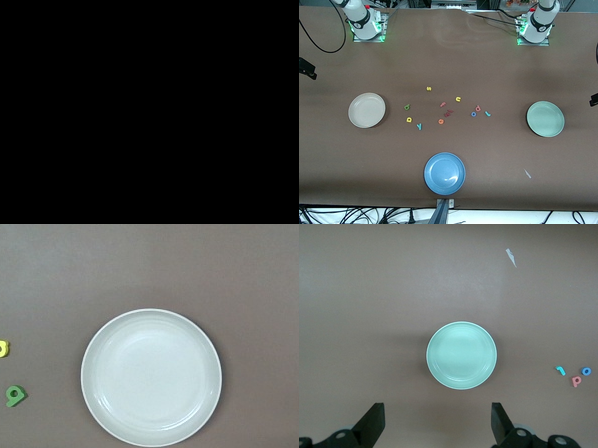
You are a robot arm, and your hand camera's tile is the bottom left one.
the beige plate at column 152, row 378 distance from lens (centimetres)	57
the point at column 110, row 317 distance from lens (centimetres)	58
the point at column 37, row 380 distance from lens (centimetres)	60
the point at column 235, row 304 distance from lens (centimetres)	55
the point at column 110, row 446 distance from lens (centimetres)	59
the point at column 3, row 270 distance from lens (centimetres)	59
